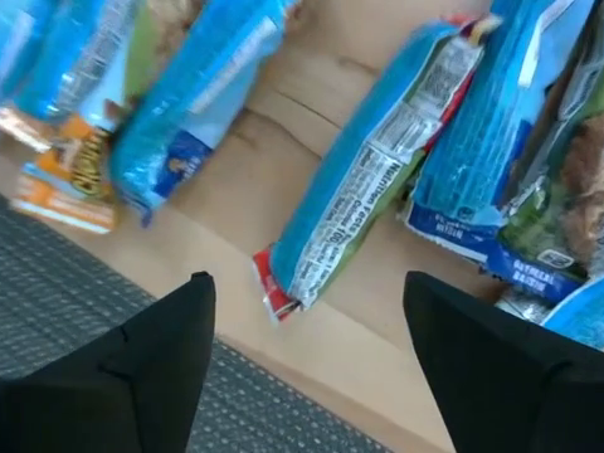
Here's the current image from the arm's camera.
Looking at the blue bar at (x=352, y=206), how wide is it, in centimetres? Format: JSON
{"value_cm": 3.0}

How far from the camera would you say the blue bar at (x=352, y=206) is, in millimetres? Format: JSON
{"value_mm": 151}

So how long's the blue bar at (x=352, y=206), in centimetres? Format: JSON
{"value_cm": 12.4}

